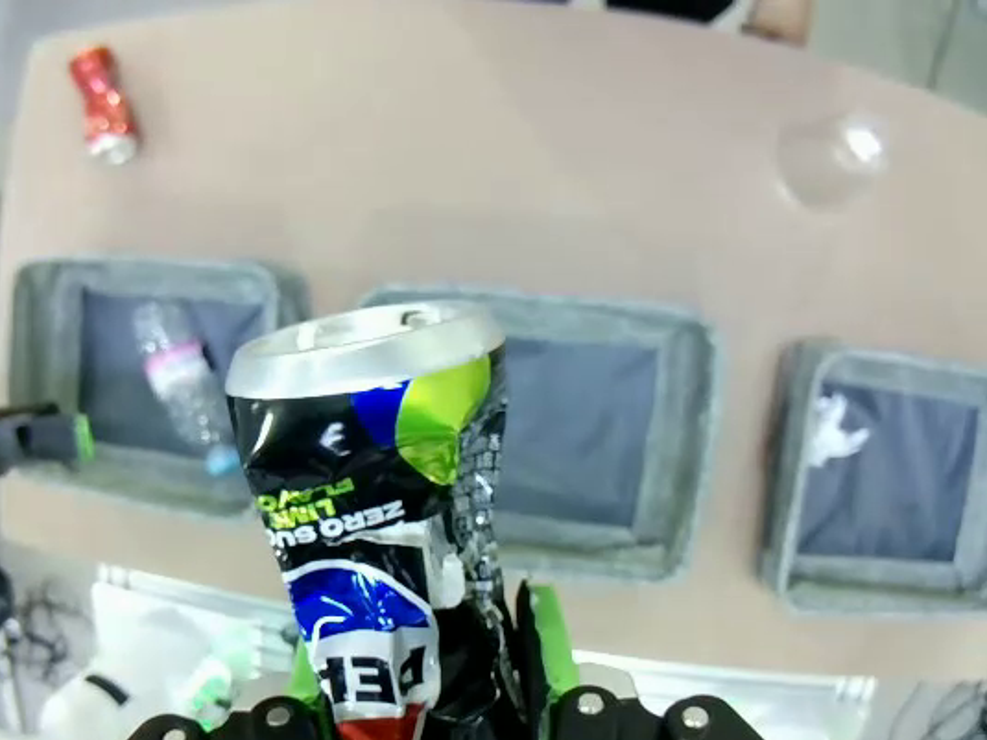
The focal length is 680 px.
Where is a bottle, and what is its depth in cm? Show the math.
Pixel: (183, 379)
Edges: (148, 303), (225, 473)
Apparent size = √((225 − 148)² + (473 − 303)²) = 187 px
Actual size ≈ 17.4 cm
Depth = focal length × actual size / apparent size = 680 × 17.4 / 187 = 63.3 cm
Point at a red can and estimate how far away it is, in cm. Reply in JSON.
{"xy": [113, 137], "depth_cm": 56.5}
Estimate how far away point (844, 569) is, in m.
0.54
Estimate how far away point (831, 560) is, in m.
0.54
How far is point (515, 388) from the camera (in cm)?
57.6
